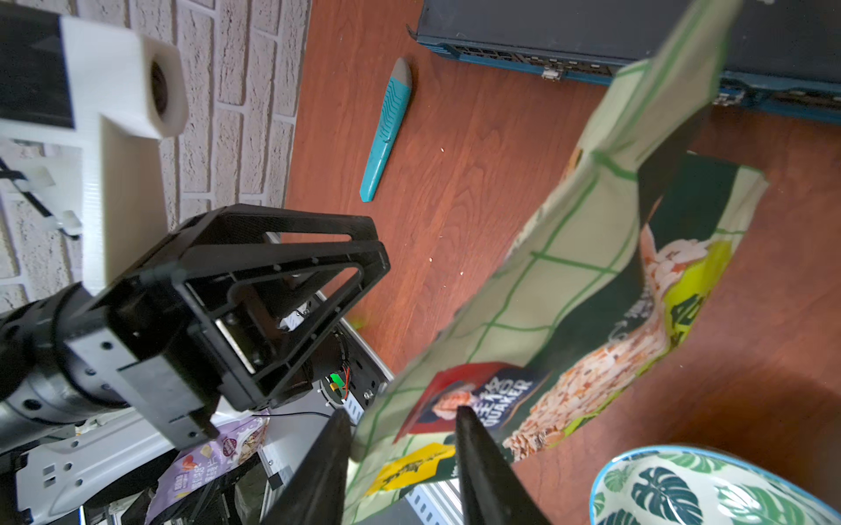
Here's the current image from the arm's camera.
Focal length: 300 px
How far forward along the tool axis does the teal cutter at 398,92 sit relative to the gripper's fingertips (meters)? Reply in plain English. In the gripper's forward direction, the gap from the tips to the teal cutter at 398,92 measures 0.306 m.
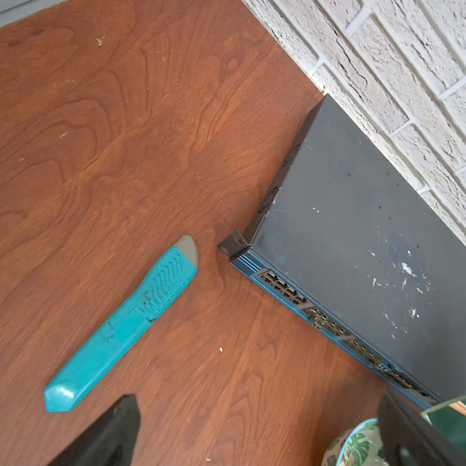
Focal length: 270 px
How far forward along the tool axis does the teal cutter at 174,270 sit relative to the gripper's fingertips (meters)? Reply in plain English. In the gripper's forward direction, the gap from the tips to the teal cutter at 174,270 measures 0.150 m.
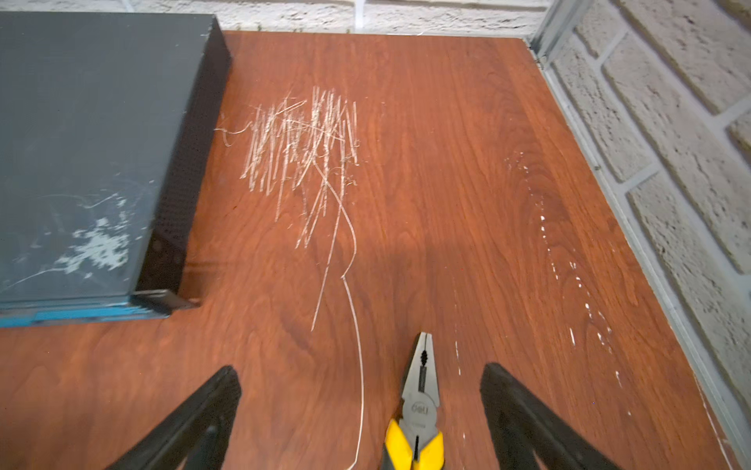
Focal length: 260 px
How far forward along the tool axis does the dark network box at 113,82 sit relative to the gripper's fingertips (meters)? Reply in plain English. In the gripper's forward direction, the gap from the tips to the dark network box at 113,82 measures 0.203 m.
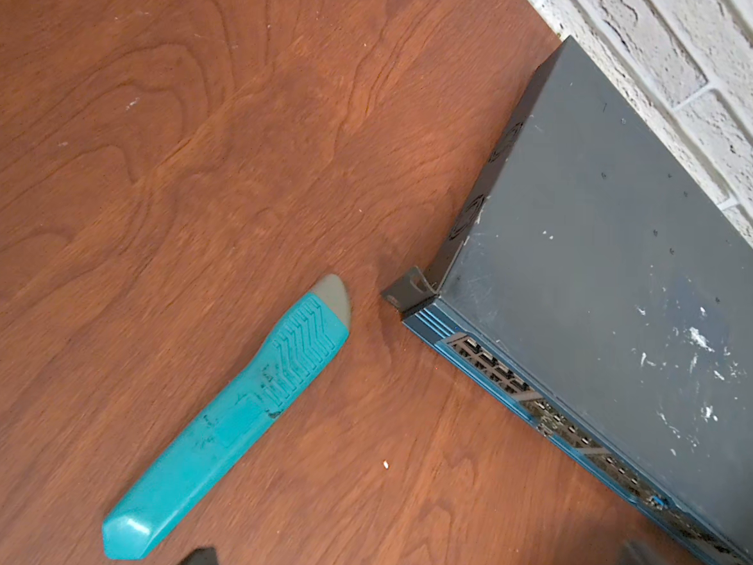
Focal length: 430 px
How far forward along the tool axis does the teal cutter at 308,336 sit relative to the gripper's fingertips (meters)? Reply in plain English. In the gripper's forward direction, the gap from the tips to the teal cutter at 308,336 measures 0.143 m.
